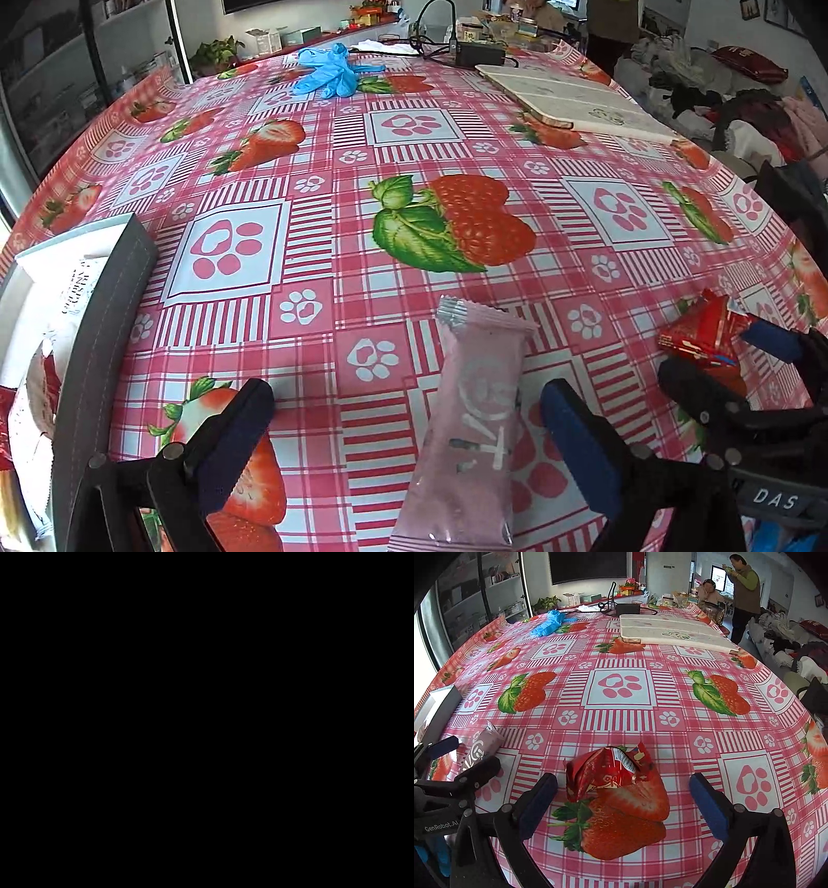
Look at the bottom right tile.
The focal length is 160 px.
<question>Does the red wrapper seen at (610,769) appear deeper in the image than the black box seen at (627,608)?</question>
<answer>no</answer>
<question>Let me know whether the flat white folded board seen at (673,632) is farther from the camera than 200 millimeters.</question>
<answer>yes</answer>
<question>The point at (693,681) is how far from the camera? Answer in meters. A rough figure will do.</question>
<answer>about 0.19 meters</answer>
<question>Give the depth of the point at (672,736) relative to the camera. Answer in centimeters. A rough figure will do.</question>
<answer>about 14 centimeters</answer>
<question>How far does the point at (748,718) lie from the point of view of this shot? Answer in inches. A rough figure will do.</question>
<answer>about 6 inches</answer>
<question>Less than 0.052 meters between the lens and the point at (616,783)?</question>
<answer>no</answer>
